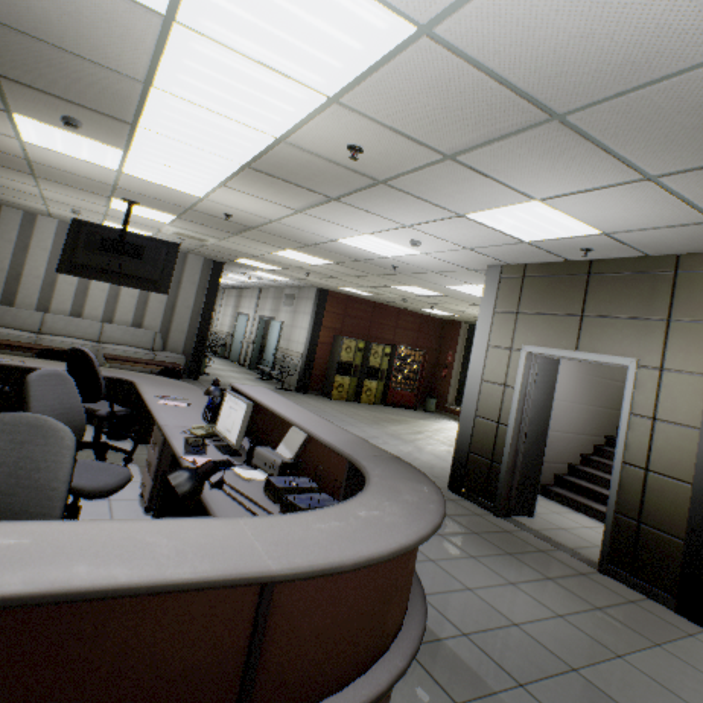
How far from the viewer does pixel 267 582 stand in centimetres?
120

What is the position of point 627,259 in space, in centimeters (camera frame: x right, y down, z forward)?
(306, -102, 508)

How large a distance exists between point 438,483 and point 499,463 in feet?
4.22

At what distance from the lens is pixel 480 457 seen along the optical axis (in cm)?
660

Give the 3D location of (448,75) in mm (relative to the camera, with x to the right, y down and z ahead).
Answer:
(527, -1502, 2490)

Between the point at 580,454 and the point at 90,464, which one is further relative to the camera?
the point at 580,454

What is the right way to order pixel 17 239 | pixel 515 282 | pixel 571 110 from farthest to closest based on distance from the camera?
pixel 17 239, pixel 515 282, pixel 571 110

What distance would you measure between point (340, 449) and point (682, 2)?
247 cm

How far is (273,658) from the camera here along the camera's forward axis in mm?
1326

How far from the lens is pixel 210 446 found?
394cm

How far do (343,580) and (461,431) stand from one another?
5.75 metres

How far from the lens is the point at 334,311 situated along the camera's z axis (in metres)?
15.4

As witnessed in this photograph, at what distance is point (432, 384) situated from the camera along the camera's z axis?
17.5m

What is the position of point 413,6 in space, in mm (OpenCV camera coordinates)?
(277, -1543, 2037)

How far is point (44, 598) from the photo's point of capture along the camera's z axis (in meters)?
1.00

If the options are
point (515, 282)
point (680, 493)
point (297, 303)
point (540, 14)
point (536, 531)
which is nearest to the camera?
point (540, 14)

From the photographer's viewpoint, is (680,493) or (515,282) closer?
(680,493)

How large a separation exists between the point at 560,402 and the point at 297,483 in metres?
6.10

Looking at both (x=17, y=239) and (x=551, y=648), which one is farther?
(x=17, y=239)

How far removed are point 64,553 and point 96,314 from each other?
41.6 ft

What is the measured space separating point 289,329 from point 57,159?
10858 millimetres

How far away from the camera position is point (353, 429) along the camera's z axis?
10.5 metres

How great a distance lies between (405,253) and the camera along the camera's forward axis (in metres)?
7.37
